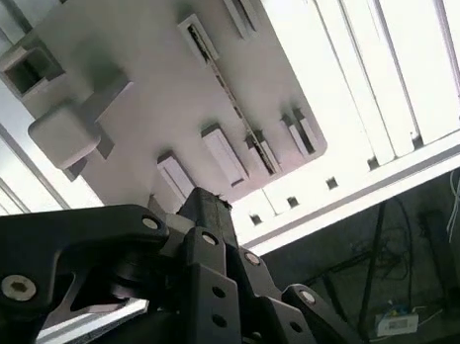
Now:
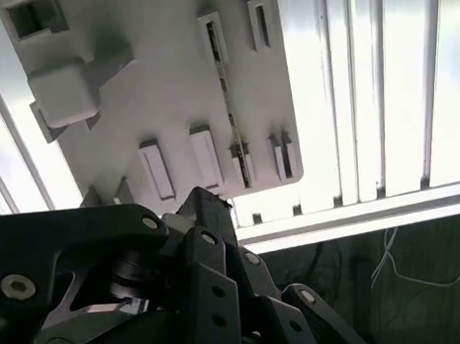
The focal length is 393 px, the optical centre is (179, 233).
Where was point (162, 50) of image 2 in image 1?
[154, 65]
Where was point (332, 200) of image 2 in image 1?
[367, 163]
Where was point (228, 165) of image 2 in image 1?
[247, 157]
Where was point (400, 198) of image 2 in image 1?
[441, 142]
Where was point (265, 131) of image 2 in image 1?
[276, 114]
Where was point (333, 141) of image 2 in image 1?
[351, 104]
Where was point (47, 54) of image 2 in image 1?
[52, 100]
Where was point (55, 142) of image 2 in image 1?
[80, 178]
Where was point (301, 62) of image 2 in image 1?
[294, 35]
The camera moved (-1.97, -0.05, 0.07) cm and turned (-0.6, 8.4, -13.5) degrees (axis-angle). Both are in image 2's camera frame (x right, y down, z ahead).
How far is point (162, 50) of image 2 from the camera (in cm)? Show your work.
In image 1: (154, 65)
Lens distortion: small
Corrected for the turn = (154, 65) rotated by (0.6, -8.4, 13.5) degrees = (137, 50)
Shift in x = 137 − 162 = -25 px
Pixels from centre = 137 − 179 = -42 px
Depth = (focal length × move right − pixels from centre × move ahead) / shift = (393 × (-1.97) − (-42) × 0.07) / (-25) = (-774.21 − (-2.94)) / (-25) = -771.27 / (-25) = 30.9 cm
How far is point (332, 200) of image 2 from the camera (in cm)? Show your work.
In image 1: (367, 163)
Lens distortion: small
Corrected for the turn = (367, 163) rotated by (0.6, -8.4, 13.5) degrees = (312, 200)
Shift in x = 312 − 332 = -20 px
Pixels from centre = 312 − 179 = 133 px
Depth = (focal length × move right − pixels from centre × move ahead) / shift = (393 × (-1.97) − 133 × 0.07) / (-20) = (-774.21 − 9.31) / (-20) = -783.52 / (-20) = 39.2 cm
